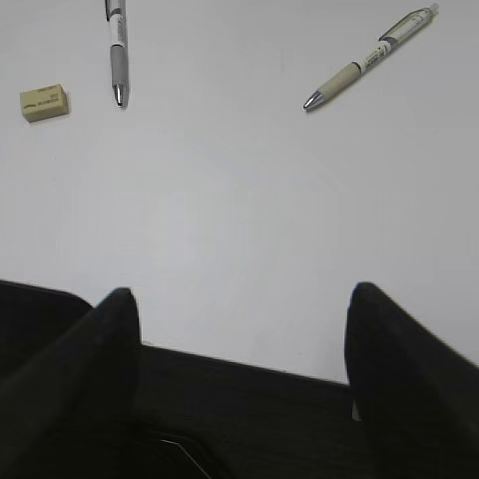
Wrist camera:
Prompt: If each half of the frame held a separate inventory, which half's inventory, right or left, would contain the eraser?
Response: Left

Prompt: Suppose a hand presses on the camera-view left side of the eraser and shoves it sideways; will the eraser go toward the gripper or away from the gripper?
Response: Toward the gripper

